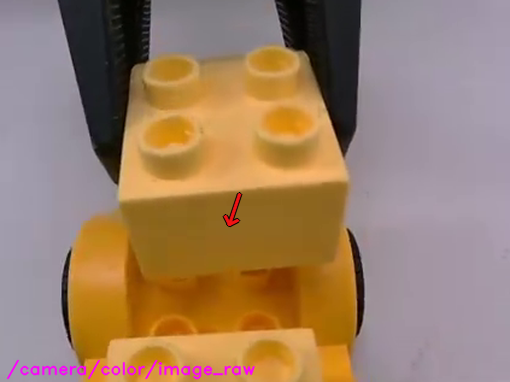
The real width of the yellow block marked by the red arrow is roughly 32 mm.
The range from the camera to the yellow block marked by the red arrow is 70 mm.
